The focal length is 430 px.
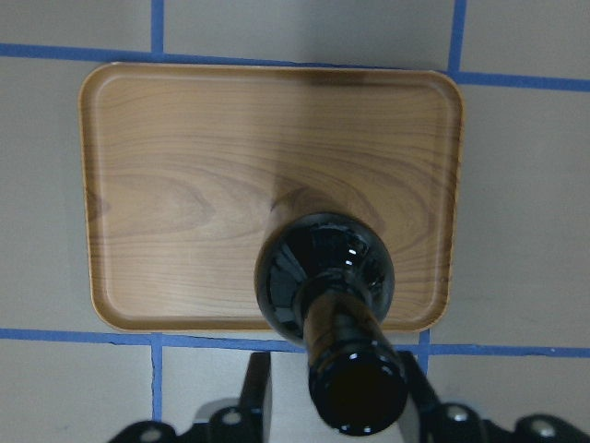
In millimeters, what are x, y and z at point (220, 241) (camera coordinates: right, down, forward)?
(-68, 18, 368)

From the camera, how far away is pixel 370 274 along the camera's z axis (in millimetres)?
197

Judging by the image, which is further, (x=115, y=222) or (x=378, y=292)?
(x=115, y=222)

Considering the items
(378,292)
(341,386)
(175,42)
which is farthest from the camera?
(175,42)

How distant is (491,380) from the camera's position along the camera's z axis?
404 millimetres

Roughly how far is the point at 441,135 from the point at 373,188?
0.071 m

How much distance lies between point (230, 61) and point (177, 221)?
139mm

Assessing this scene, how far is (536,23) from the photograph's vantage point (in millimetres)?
349

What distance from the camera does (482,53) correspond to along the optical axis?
0.352 meters

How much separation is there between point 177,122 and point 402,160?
7.47 inches

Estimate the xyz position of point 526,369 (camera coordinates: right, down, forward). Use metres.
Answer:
(0.216, 0.142, 0.404)

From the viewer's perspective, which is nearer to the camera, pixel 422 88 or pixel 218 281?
pixel 422 88

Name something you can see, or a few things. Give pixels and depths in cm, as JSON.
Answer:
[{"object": "tray", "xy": [185, 185], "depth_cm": 35.8}]

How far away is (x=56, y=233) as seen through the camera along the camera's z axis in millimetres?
363

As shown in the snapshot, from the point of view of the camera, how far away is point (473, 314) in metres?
0.392

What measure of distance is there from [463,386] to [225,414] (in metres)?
0.356

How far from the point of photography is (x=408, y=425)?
135mm

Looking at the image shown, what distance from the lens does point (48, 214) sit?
14.18 inches
